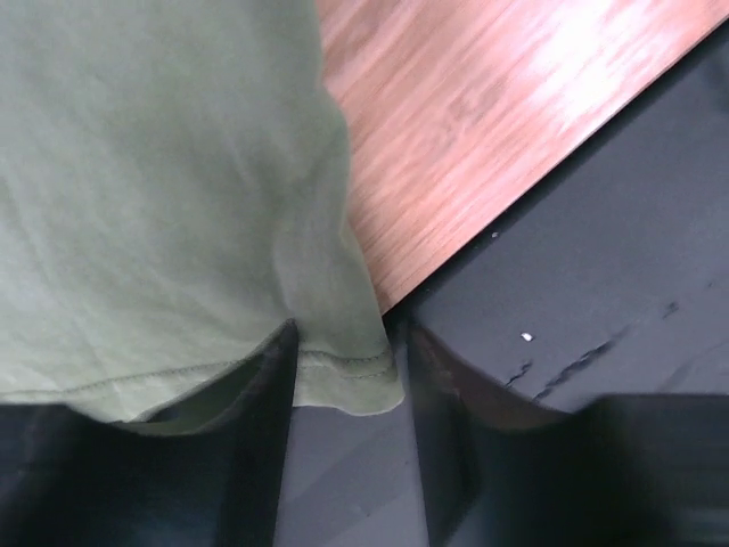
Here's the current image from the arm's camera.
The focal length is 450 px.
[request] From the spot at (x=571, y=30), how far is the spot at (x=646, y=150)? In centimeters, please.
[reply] The distance is about 4.0 cm.
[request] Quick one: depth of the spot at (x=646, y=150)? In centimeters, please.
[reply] Maybe 12.3 cm.
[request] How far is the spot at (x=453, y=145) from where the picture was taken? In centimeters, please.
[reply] About 12.5 cm from the camera.
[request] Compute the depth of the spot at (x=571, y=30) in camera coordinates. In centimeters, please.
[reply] Estimated at 11.2 cm.
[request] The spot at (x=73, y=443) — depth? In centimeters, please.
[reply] Maybe 3.3 cm.
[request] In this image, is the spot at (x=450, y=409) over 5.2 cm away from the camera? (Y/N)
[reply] Y
